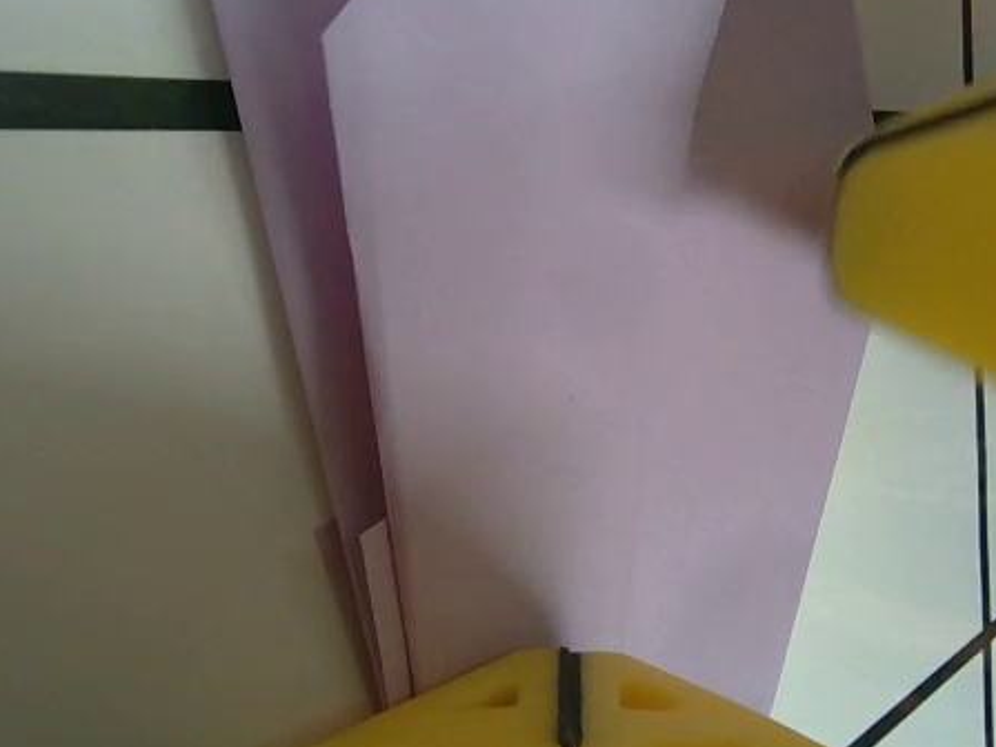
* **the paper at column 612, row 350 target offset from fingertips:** right: 0.005 m; up: 0.030 m; forward: 0.024 m
